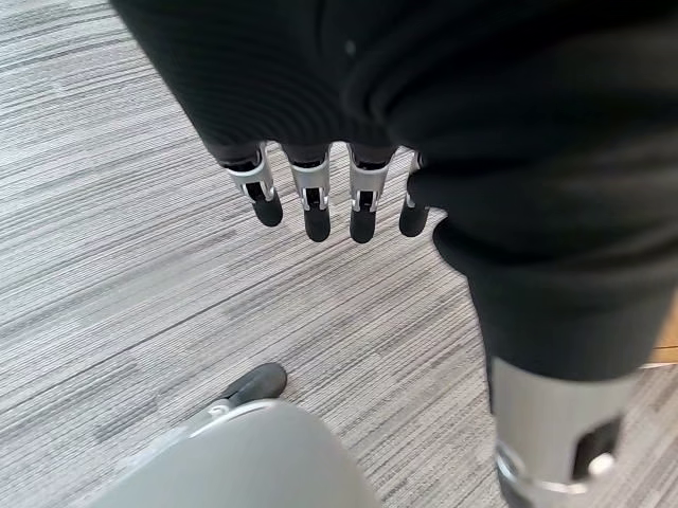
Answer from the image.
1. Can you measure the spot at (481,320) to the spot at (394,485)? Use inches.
22.3 in
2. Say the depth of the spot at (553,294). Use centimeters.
5.4 cm
